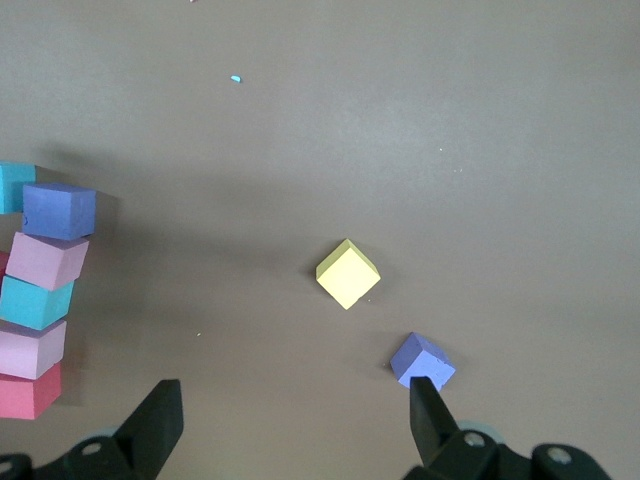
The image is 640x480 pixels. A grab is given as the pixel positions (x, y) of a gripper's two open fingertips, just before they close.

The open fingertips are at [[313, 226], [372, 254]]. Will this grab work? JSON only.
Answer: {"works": false, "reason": "slips"}

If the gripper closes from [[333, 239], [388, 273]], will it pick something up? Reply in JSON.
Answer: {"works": true}

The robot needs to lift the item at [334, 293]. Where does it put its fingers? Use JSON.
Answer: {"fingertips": [[325, 292], [368, 251]]}

